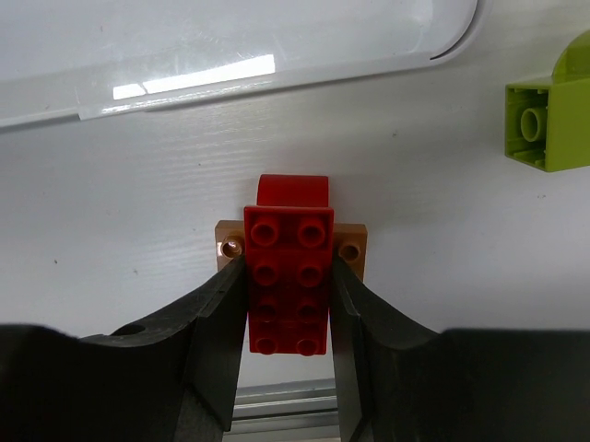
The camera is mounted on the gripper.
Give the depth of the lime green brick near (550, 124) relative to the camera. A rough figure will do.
5 in
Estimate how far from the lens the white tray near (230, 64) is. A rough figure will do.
6 in
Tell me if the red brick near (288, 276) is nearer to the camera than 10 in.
yes
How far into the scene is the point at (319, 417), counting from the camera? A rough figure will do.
9 in
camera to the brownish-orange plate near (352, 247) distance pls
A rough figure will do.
6 in
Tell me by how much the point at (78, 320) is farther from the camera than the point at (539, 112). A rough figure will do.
3 in
